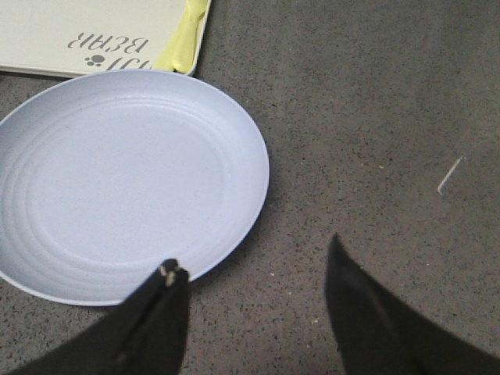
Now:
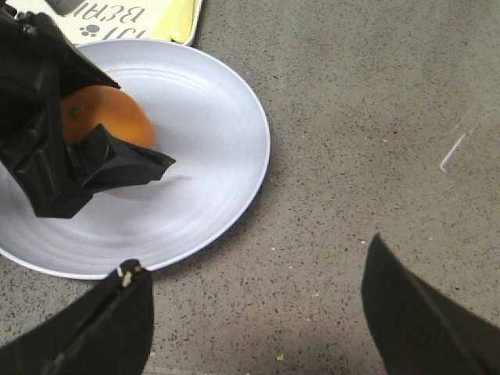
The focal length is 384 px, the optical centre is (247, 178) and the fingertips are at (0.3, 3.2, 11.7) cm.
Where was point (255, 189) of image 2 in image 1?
[255, 215]
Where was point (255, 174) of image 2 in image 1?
[254, 200]
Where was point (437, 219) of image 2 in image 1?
[433, 245]
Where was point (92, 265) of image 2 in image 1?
[94, 291]
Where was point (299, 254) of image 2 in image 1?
[298, 280]
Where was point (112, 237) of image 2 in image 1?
[114, 264]
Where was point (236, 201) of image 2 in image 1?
[236, 227]
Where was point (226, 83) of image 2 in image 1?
[226, 111]
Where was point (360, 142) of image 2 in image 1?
[357, 168]
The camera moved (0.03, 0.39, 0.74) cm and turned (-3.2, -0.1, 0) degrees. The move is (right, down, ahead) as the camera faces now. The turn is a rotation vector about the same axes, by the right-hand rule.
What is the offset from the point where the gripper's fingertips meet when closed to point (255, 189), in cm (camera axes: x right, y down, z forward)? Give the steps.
Match in image 1: (255, 215)
Lens distortion: small
Corrected for the turn = (255, 215) rotated by (3.2, 0.1, 0) degrees = (256, 193)
Disparity in y = 193 - 189 = 4 px, too small to triangulate
Estimated depth ≈ 27.2 cm
Right of the camera = (x - centre x) · depth / focal length = (255 - 247) · 27.2 / 384 = 0.6 cm
Down from the camera = (y - centre y) · depth / focal length = (189 - 178) · 27.2 / 384 = 0.8 cm
From the fingertips = (right, down, depth) - fingertips = (0.6, 0.8, 27.2) - (0.3, 3.2, 11.7) = (0.3, -2.4, 15.5) cm
Would the fingertips close on that exact spot? no
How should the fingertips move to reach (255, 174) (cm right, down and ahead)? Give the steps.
Match in image 1: (254, 200)
Lens distortion: small
Corrected for the turn = (254, 200) rotated by (3.2, 0.1, 0) degrees = (255, 179)
Disparity in y = 179 - 174 = 5 px, too small to triangulate
Estimated depth ≈ 28.7 cm
Right of the camera = (x - centre x) · depth / focal length = (255 - 247) · 28.7 / 384 = 0.6 cm
Down from the camera = (y - centre y) · depth / focal length = (174 - 178) · 28.7 / 384 = -0.3 cm
From the fingertips = (right, down, depth) - fingertips = (0.6, -0.3, 28.7) - (0.3, 3.2, 11.7) = (0.3, -3.5, 17.0) cm
Would the fingertips close on that exact spot? no
